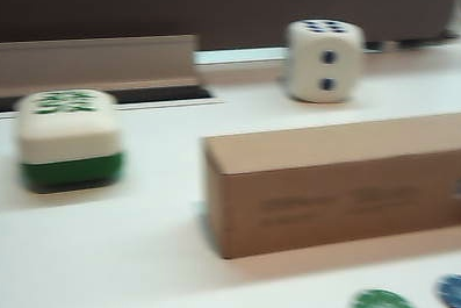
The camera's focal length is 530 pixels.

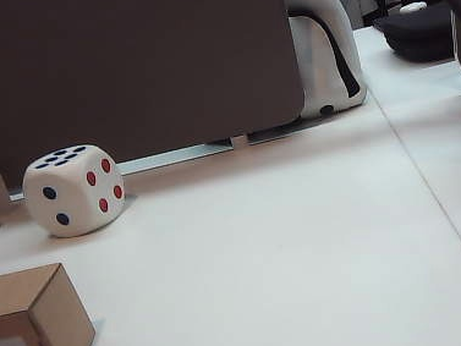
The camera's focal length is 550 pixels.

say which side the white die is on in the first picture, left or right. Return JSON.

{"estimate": "right"}

